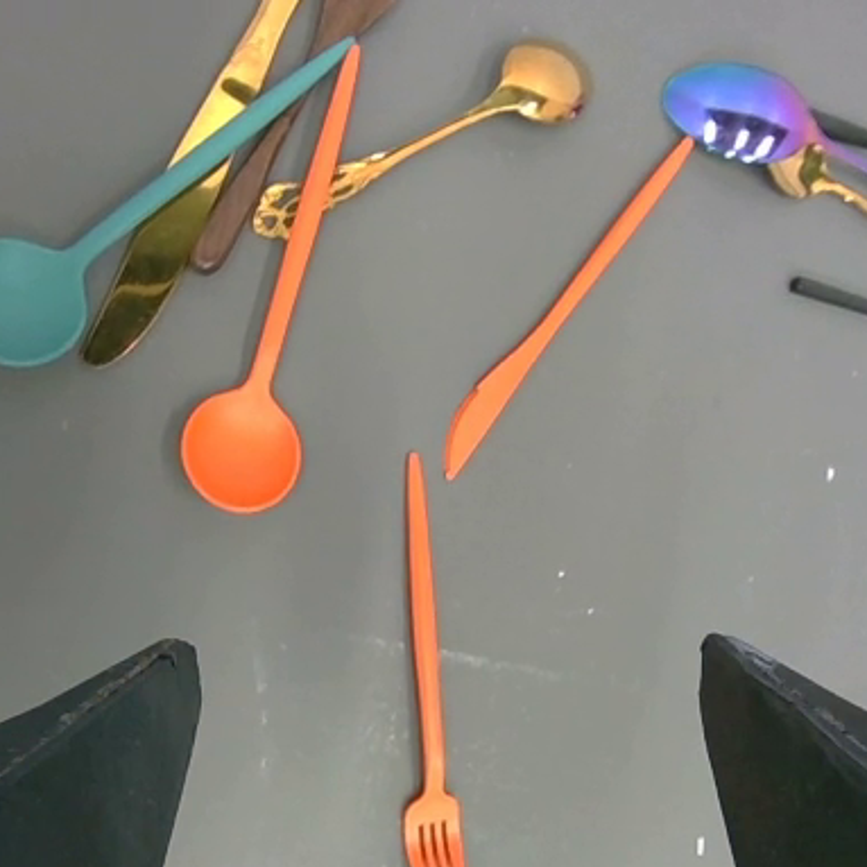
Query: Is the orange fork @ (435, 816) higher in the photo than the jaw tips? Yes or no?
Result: No.
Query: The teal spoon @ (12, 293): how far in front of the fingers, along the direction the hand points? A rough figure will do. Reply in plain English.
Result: The along-axis distance from the fingertips to the teal spoon @ (12, 293) works out to 160 millimetres.
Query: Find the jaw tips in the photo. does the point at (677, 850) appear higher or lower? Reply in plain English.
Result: In the photo, the point at (677, 850) appears lower than the jaw tips.
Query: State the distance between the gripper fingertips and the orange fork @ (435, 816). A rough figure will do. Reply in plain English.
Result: The gap from the gripper tips to the orange fork @ (435, 816) is around 212 millimetres.
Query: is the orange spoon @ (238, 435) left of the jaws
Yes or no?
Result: Yes
